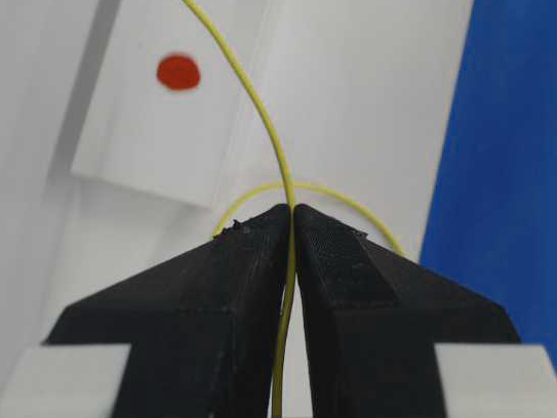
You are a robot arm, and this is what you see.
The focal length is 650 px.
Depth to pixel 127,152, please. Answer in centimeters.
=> 24.8 centimeters
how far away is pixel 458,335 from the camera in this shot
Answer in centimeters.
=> 7.2 centimeters
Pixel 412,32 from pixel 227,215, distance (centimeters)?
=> 11.4 centimeters
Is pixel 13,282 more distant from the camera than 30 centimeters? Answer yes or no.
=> no
